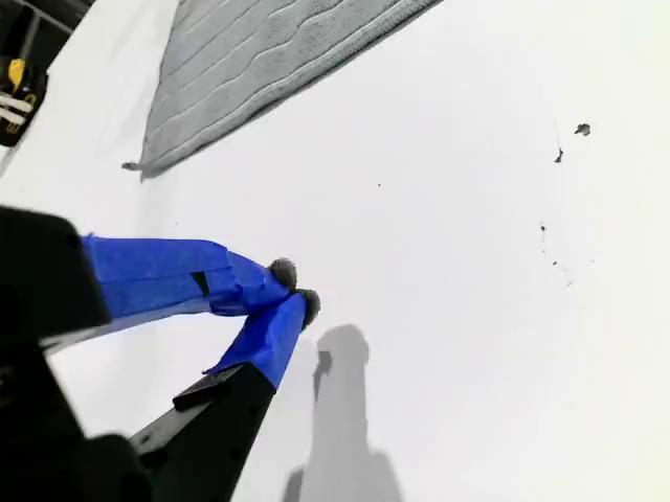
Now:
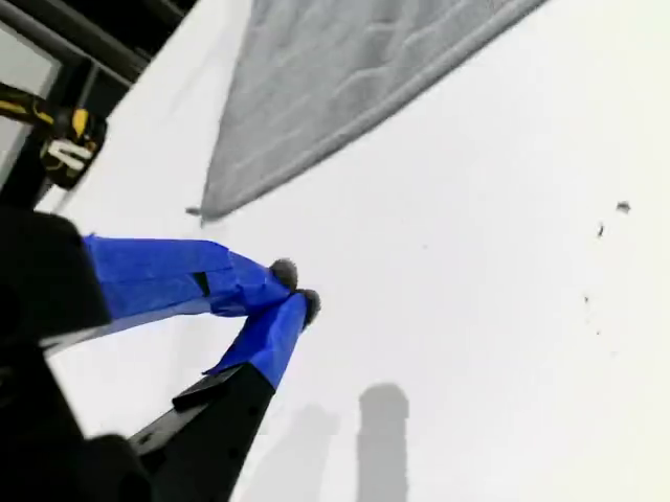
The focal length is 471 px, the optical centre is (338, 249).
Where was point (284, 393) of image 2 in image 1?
hidden
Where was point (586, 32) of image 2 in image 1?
out of view
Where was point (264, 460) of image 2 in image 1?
hidden
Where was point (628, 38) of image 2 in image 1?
out of view
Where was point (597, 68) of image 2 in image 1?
out of view
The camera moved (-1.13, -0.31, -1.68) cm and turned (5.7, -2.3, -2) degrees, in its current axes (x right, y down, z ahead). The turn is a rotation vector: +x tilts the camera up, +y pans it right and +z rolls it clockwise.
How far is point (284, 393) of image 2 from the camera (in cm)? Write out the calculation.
Match in image 1: hidden, so can't triangulate
Estimated depth ≈ 20.6 cm
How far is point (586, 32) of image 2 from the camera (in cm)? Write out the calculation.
Match in image 1: out of view, so can't triangulate
Estimated depth ≈ 16.5 cm
